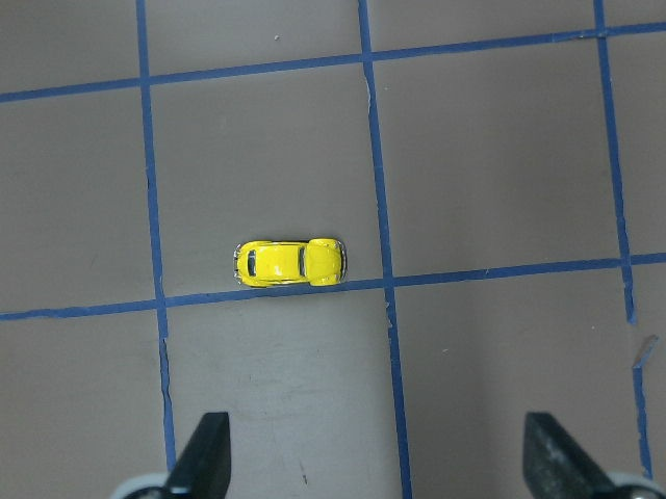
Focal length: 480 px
the car at (x=264, y=264) lateral side: Left.
the car at (x=264, y=264) depth: 46.8 centimeters.
